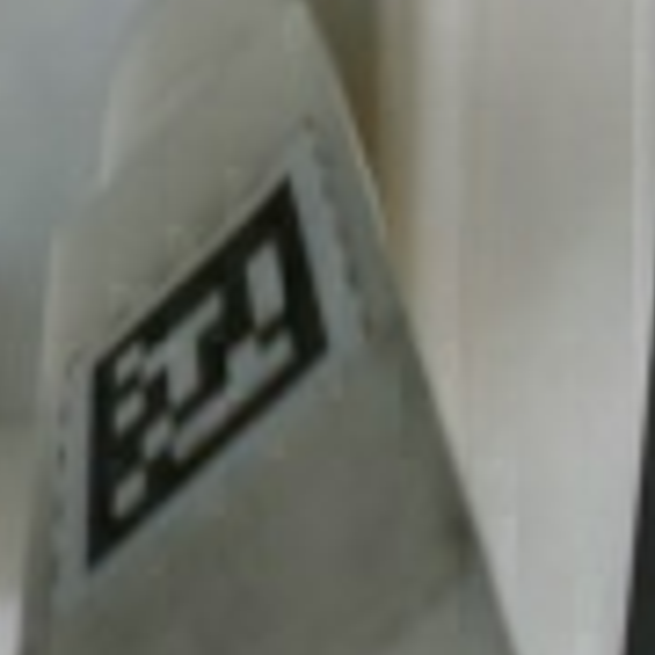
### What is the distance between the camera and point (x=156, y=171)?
12.0 centimetres

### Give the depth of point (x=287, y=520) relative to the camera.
7.5 centimetres

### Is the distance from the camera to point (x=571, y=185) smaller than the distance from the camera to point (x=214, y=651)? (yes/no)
no

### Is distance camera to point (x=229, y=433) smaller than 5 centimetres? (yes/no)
no

